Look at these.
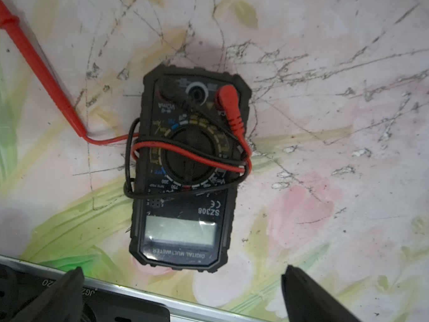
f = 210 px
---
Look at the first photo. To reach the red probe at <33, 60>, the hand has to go left.
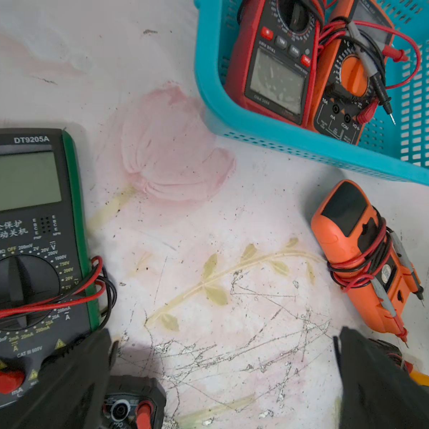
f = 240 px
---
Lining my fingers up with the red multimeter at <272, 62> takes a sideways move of 4.2 cm to the right.
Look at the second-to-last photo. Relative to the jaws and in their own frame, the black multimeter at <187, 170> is 0.2 cm to the right, 2.6 cm up and 4.9 cm forward.
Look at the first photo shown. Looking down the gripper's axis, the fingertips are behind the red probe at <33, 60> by 8.4 cm.
